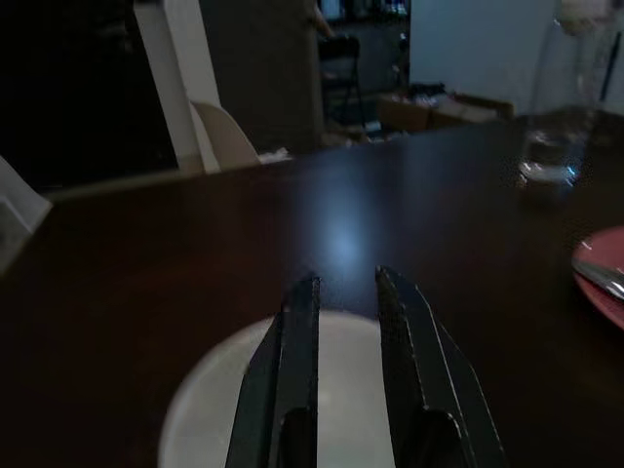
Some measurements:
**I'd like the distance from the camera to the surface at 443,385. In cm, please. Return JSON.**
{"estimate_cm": 6.9}

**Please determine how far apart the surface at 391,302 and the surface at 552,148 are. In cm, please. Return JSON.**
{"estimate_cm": 49.0}

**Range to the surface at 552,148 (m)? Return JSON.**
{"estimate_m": 0.483}

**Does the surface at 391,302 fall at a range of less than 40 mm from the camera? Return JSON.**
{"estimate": false}

